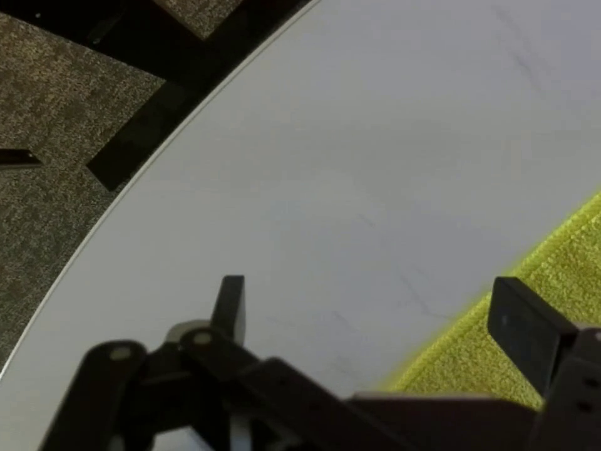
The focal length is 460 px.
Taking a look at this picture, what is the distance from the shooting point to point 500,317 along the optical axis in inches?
6.12

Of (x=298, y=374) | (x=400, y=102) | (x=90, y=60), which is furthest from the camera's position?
(x=90, y=60)

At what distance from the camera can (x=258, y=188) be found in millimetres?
214

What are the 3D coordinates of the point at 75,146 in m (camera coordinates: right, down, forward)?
(-0.504, -0.178, 1.012)

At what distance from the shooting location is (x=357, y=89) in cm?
20.2

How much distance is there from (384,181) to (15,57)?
1.069 meters

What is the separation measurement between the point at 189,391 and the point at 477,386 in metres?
0.160

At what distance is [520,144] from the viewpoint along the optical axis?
7.90 inches

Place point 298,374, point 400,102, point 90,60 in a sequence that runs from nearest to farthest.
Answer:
point 298,374, point 400,102, point 90,60

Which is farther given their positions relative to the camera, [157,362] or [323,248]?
[323,248]

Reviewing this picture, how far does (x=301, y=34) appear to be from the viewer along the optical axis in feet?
0.654

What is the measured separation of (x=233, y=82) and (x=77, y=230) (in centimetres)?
98.4

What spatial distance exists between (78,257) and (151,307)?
0.045m

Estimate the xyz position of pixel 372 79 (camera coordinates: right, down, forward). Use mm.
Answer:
(31, -63, 200)

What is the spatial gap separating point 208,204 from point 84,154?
92.3 cm

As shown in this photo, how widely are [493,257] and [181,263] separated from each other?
14.6 cm

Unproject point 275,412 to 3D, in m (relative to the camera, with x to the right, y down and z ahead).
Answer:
(-0.005, 0.034, 0.083)

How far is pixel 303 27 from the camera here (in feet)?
0.653

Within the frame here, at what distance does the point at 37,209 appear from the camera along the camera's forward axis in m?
1.049

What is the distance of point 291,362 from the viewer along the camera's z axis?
0.751ft

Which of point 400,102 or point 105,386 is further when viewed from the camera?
point 400,102

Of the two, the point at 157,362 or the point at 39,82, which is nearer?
the point at 157,362

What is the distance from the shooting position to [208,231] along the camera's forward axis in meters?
0.219
